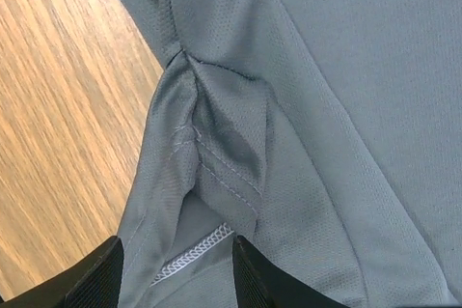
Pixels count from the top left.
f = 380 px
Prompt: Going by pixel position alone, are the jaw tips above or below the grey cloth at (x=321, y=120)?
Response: below

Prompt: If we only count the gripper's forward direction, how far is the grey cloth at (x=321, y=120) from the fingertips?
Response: 4.2 centimeters

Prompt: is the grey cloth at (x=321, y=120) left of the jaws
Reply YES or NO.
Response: NO

